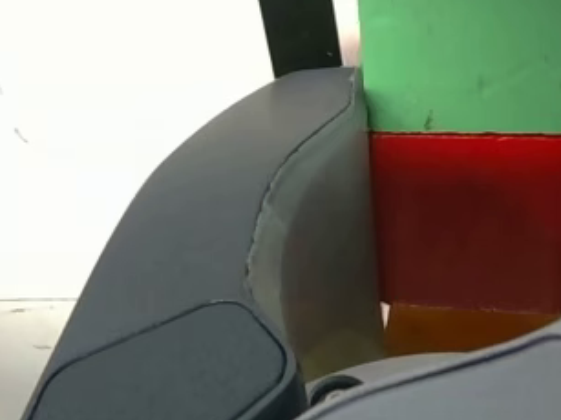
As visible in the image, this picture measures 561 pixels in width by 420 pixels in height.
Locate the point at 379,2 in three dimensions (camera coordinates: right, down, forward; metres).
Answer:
(0.015, -0.031, 0.103)

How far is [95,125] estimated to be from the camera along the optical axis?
20.1 centimetres

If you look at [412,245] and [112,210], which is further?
[112,210]

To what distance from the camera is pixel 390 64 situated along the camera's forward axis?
107 millimetres

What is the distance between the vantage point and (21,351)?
26.3 centimetres

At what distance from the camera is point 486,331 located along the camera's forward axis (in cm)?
12.7

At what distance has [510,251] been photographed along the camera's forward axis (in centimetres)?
11.8

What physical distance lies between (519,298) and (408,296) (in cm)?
2.0

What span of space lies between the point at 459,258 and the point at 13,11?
13.2 cm

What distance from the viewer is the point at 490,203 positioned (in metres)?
0.114

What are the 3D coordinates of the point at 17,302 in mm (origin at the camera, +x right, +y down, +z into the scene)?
(-85, 29, 248)

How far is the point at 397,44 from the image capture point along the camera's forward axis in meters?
0.105

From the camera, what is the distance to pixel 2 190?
22.2cm

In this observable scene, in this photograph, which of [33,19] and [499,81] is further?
[33,19]

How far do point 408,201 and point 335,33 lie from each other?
0.222 feet

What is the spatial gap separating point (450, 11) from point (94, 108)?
4.85 inches

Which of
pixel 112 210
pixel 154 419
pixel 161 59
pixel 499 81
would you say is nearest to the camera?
pixel 154 419

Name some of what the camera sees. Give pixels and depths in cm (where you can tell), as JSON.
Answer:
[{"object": "yellow cube", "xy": [459, 331]}, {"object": "red cube", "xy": [479, 221], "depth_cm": 11.6}]
